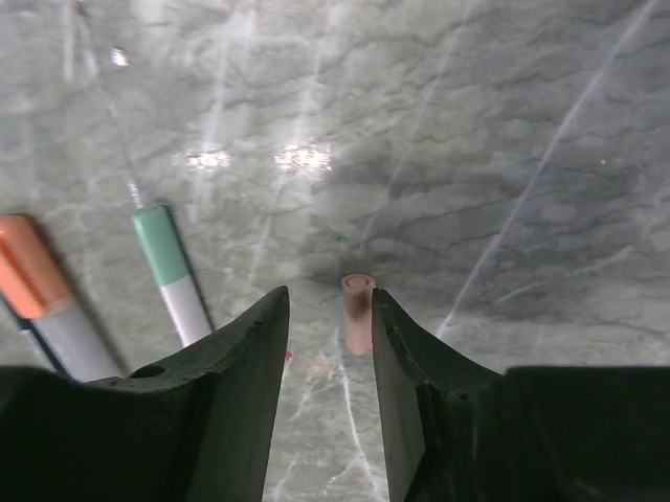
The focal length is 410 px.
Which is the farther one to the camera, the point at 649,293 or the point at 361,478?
the point at 361,478

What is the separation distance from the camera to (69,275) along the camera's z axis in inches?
7.52

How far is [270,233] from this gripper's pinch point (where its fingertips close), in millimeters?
34

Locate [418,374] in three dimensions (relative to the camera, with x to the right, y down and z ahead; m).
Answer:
(0.014, 0.023, 0.074)

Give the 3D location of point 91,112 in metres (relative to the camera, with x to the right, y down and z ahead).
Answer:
(-0.091, -0.049, 0.147)

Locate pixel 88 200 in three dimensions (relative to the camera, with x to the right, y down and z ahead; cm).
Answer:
(-10.4, -2.0, 16.7)

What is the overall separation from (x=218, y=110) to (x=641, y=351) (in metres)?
0.172

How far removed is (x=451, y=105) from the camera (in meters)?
0.121

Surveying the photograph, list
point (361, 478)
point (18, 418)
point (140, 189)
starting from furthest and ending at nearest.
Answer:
point (361, 478), point (140, 189), point (18, 418)

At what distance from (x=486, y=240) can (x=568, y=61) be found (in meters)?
0.057

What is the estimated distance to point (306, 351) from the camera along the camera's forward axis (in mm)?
183

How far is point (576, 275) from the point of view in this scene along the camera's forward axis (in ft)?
0.456

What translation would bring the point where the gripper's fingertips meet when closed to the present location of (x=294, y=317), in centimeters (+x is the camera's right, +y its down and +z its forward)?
(-1.5, 1.0, 2.5)

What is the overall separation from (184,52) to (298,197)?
58mm

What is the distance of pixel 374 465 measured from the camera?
0.214 m

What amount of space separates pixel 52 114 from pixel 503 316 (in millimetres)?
183

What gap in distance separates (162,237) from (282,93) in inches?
2.95

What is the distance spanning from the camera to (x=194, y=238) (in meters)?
0.165

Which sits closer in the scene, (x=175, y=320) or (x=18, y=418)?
(x=18, y=418)

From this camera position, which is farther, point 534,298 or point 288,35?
point 534,298

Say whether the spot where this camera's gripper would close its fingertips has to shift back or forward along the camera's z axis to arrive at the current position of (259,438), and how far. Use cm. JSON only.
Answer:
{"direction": "back", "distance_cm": 4.7}

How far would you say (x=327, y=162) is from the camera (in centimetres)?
13.8

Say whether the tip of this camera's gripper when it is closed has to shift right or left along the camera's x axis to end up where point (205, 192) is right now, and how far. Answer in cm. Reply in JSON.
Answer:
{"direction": "left", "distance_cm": 4.6}

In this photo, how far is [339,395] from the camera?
0.193m

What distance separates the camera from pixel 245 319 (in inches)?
4.40

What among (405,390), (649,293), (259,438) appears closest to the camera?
(405,390)

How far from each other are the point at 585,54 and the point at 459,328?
99 millimetres
